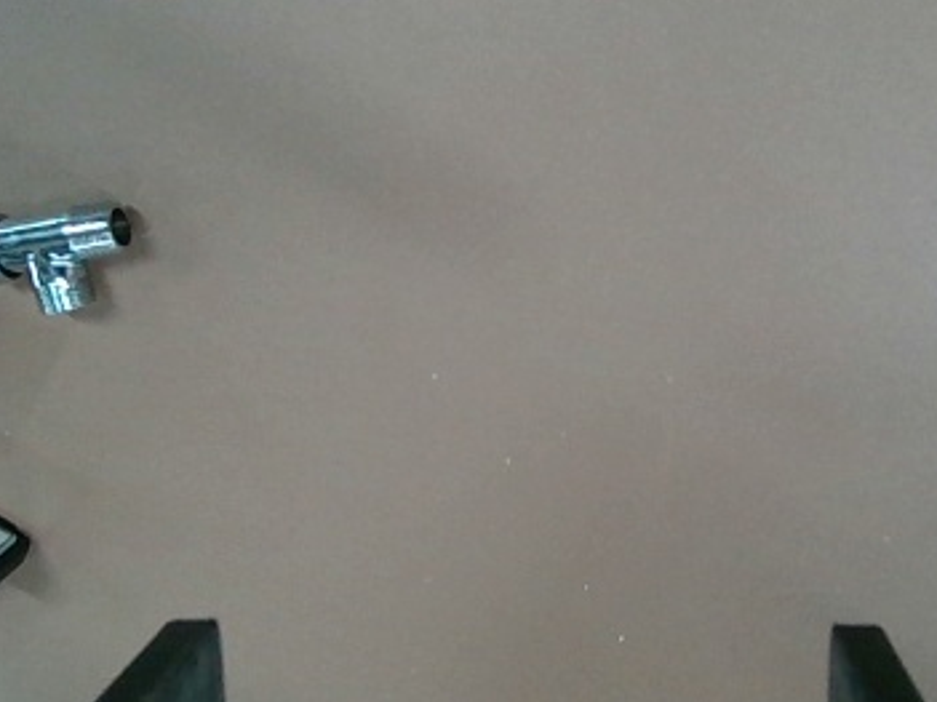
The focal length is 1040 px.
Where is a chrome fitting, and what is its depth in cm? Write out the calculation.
Pixel: (52, 246)
Opposite edges: (40, 217), (52, 312)
Span in pixels = √((52 − 40)² + (312 − 217)²) = 96 px
Physical span ≈ 3.5 cm
Distance from the camera = focal length × physical span / span in pixels = 1040 × 3.5 / 96 = 37.9 cm
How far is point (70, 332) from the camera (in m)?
0.397
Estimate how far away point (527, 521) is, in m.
0.399
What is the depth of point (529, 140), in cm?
36.9
